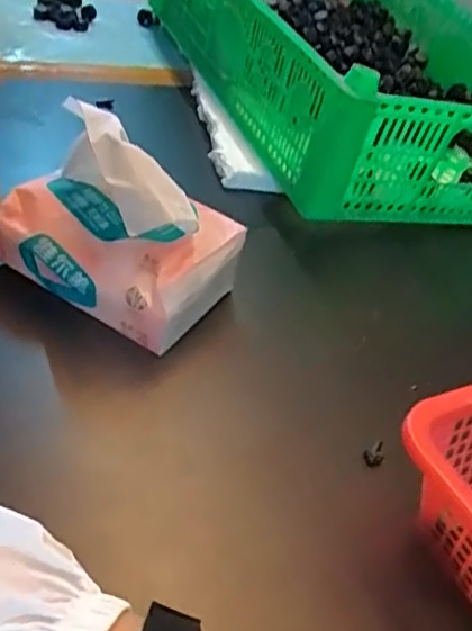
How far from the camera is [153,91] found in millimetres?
707

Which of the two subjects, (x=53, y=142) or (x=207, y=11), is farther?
(x=207, y=11)

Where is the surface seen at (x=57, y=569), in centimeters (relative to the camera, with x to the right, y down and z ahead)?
(-6.7, 9.6, 24.6)

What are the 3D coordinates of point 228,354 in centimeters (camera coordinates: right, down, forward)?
(-0.5, 2.7, 45.3)

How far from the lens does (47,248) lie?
414 mm

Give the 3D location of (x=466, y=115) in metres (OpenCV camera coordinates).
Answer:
(0.173, -0.148, 0.541)

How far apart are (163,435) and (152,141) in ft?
1.13

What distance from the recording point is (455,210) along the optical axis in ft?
2.01

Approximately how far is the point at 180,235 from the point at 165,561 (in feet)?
0.65

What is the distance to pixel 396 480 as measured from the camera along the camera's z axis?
0.38 m

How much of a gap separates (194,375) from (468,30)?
55.6cm

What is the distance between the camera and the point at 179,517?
328mm

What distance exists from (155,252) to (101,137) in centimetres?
7.1

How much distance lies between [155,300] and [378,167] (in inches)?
9.49

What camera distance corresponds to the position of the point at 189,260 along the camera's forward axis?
16.31 inches

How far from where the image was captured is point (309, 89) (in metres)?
0.55

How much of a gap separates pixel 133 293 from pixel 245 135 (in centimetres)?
31.7

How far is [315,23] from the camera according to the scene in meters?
0.75

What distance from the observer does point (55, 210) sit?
418mm
